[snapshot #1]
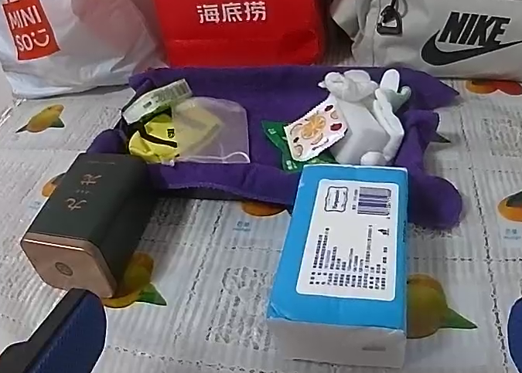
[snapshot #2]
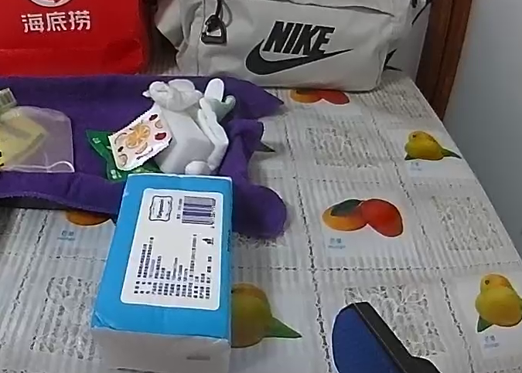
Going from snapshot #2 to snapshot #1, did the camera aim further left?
Yes.

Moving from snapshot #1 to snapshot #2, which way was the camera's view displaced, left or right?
Right.

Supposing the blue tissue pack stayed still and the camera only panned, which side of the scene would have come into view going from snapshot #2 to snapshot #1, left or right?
Left.

